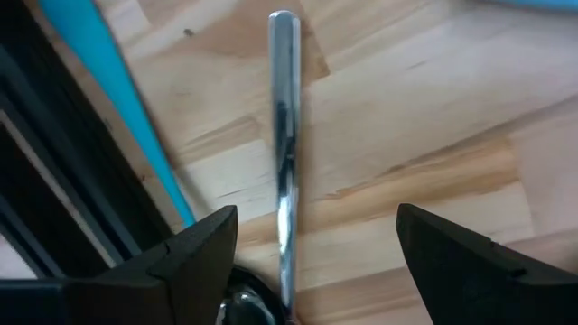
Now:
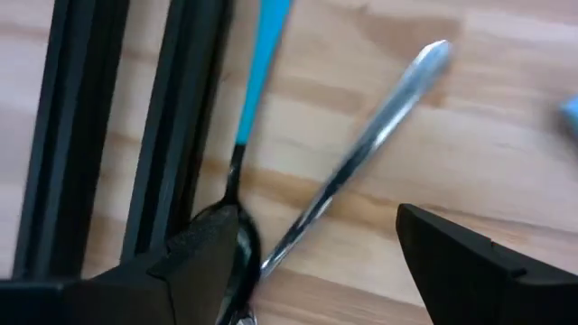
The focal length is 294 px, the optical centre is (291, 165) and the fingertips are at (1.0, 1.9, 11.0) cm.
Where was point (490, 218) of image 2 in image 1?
[453, 144]
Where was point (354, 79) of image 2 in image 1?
[234, 104]
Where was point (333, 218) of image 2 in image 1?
[311, 233]
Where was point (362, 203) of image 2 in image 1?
[326, 205]
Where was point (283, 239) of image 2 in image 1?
[280, 269]
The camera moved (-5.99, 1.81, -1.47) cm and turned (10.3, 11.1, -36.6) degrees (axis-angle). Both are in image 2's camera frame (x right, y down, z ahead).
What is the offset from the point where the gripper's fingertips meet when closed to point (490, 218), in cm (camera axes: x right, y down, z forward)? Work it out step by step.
Same point in image 1: (453, 144)
Lens distortion: small
Corrected for the turn = (453, 144) rotated by (-10.3, -11.1, 36.6) degrees = (358, 272)
Parallax in x = 358 − 490 = -132 px
Pixels from centre = 358 − 291 = 67 px
Depth = (focal length × move right − pixels from centre × move ahead) ÷ parallax = (294 × (-5.99) − 67 × (-1.47)) ÷ (-132) = (-1761.06 − (-98.49)) ÷ (-132) = -1662.57 ÷ (-132) = 12.6 cm
Right of the camera ≈ 8.7 cm
Down from the camera ≈ 2.3 cm
From the fingertips = (right, down, depth) − fingertips = (8.7, 2.3, 12.6) − (1.0, 1.9, 11.0) = (7.7, 0.4, 1.6) cm
Would closing now pinch that exact spot? no
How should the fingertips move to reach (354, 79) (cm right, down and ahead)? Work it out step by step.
Same point in image 1: (234, 104)
Lens distortion: small
Corrected for the turn = (234, 104) rotated by (-10.3, -11.1, 36.6) degrees = (212, 113)
Parallax in x = 212 − 354 = -142 px
Pixels from centre = 212 − 291 = -79 px
Depth = (focal length × move right − pixels from centre × move ahead) ÷ parallax = (294 × (-5.99) − (-79) × (-1.47)) ÷ (-142) = (-1761.06 − 116.13) ÷ (-142) = -1877.19 ÷ (-142) = 13.2 cm
Right of the camera = (x − centre x) × depth ÷ focal length = (354 − 291) × 13.2 ÷ 294 = 2.8 cm
Down from the camera = (y − centre y) × depth ÷ focal length = (79 − 165) × 13.2 ÷ 294 = -3.9 cm
From the fingertips = (right, down, depth) − fingertips = (2.8, -3.9, 13.2) − (1.0, 1.9, 11.0) = (1.8, -5.8, 2.2) cm
Would closing now pinch that exact spot? no
